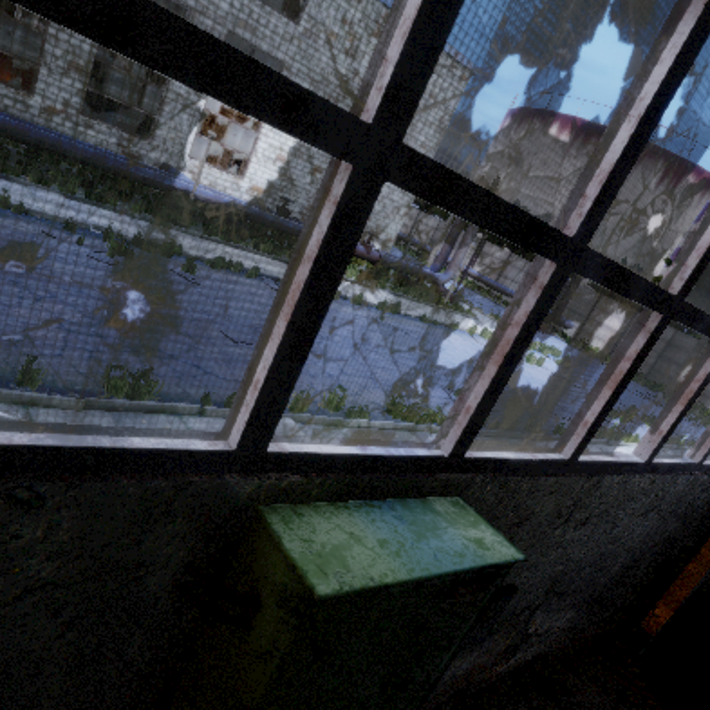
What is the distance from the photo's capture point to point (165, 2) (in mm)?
37765

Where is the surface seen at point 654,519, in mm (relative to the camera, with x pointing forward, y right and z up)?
(5678, 2904, -1621)

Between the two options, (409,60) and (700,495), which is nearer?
(409,60)

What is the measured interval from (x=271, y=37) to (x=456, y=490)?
26187 millimetres

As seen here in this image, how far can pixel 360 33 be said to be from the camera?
27195 millimetres

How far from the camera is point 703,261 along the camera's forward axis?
3556mm

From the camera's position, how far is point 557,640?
19.5 ft

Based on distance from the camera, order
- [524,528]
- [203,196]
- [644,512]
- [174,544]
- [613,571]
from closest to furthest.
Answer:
1. [174,544]
2. [524,528]
3. [644,512]
4. [613,571]
5. [203,196]

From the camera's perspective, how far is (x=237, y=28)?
2398 cm

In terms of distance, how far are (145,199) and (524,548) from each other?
20.9 meters

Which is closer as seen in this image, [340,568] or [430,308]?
[340,568]

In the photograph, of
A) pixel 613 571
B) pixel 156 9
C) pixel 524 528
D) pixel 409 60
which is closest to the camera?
pixel 156 9

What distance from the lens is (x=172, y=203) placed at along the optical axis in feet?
78.9

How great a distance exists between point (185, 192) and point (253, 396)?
20844 millimetres

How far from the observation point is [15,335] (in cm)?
810

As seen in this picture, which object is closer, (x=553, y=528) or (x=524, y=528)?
(x=524, y=528)

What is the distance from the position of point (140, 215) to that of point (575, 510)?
57.0ft

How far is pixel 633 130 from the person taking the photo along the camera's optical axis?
2.56m

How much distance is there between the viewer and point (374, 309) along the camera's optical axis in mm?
21593

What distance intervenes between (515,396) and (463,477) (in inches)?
627

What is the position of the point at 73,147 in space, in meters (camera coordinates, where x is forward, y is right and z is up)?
(18.42, -8.98, 6.53)

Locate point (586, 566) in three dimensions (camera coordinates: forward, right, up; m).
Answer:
(5.19, 2.07, -1.92)

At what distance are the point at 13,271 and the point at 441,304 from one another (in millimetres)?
22209
